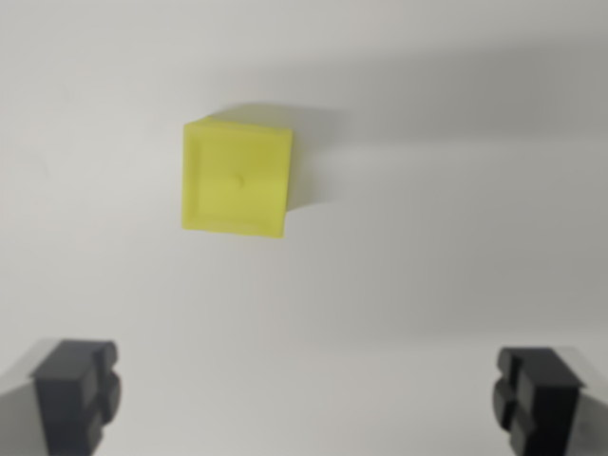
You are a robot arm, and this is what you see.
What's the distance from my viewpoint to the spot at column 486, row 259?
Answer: 0.319 m
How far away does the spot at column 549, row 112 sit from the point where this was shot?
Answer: 0.292 m
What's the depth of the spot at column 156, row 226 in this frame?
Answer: 0.307 m
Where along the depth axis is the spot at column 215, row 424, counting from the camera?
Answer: 0.352 m
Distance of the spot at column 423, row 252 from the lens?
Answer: 0.317 m
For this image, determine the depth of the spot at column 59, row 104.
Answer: 0.284 m
